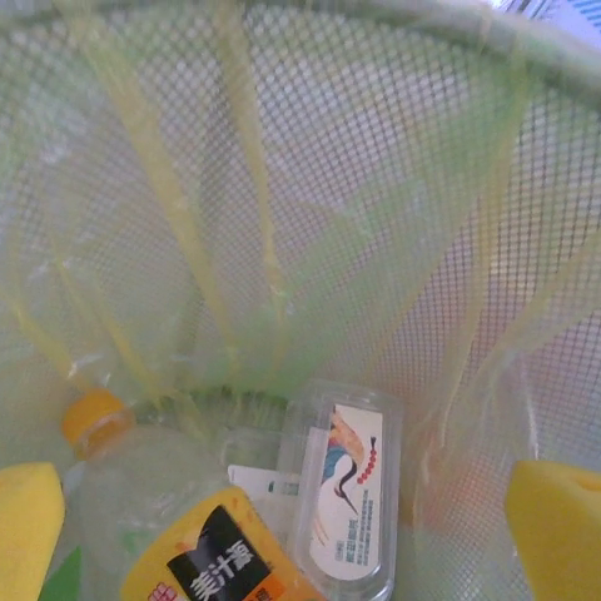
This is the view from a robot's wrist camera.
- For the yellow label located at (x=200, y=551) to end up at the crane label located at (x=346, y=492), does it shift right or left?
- right
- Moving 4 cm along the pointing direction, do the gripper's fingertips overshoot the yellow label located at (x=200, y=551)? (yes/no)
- no
